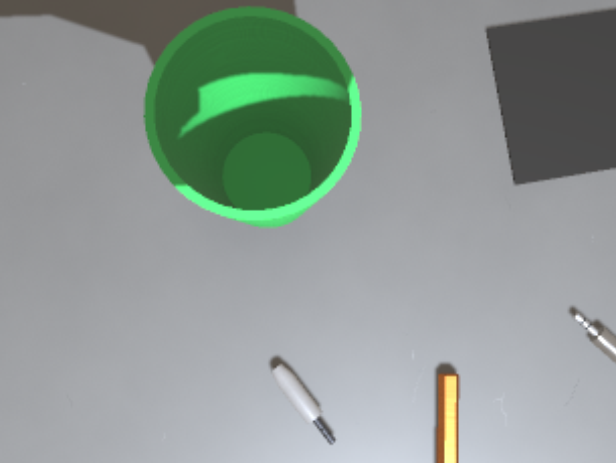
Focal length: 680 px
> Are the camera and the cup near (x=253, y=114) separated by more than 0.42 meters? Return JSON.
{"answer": false}
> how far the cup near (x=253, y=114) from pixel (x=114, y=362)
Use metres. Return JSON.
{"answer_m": 0.126}
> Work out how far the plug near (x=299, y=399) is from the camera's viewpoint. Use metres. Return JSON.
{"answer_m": 0.295}
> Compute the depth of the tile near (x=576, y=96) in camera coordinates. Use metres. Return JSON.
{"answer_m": 0.320}
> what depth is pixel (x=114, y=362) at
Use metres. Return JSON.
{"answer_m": 0.304}
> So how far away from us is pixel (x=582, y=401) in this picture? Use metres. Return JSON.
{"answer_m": 0.306}
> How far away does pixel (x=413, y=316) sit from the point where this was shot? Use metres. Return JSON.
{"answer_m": 0.309}
